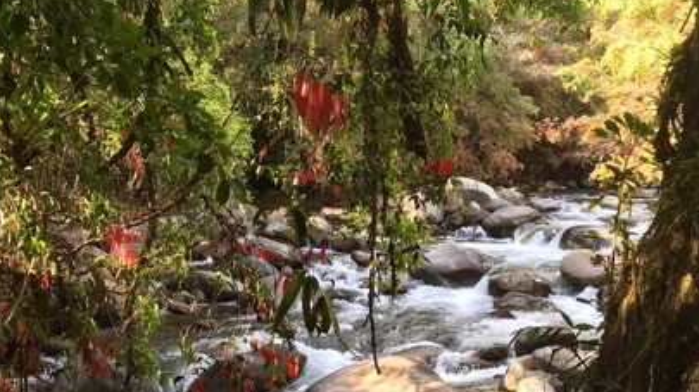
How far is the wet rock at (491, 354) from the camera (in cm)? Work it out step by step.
Edges: (477, 355), (509, 351)
True span ~ 35.0 cm
Apparent span = sqrt((509 - 477)**2 + (355 - 351)**2) = 32 px
Focal length ~ 750 px
Distance from the camera = focal length * true span / apparent span = 750 * 35.0 / 32 = 820.3 cm
